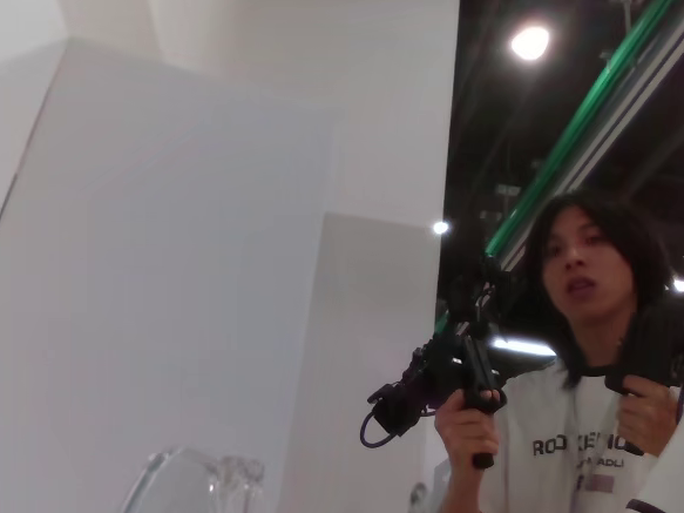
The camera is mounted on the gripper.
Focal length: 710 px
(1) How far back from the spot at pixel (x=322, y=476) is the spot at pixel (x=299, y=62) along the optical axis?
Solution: Around 55 centimeters.
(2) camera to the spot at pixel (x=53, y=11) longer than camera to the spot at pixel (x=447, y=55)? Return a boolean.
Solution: False
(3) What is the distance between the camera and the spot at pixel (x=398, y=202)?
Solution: Around 211 centimeters.
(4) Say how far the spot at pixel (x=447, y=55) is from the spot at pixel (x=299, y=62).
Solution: Around 49 centimeters.
